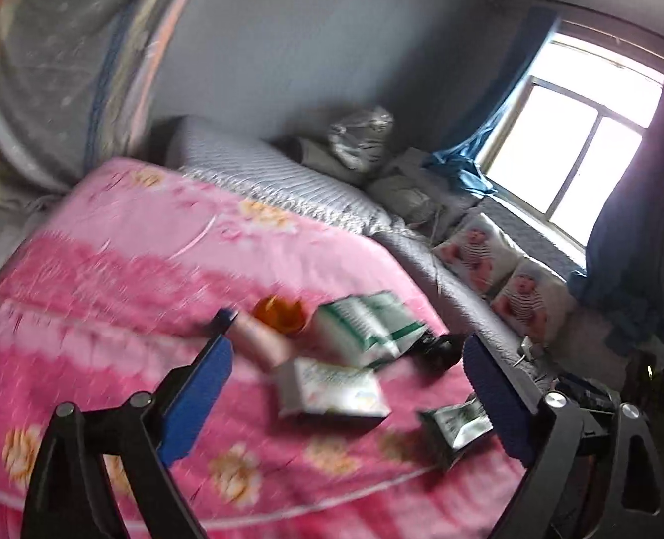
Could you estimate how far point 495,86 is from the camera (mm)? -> 1717 mm
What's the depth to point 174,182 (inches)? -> 20.7 in
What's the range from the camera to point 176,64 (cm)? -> 133.0 cm
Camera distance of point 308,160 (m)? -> 1.877 m
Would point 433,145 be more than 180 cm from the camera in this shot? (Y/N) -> Y
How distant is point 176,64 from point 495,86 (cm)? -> 219.5 cm
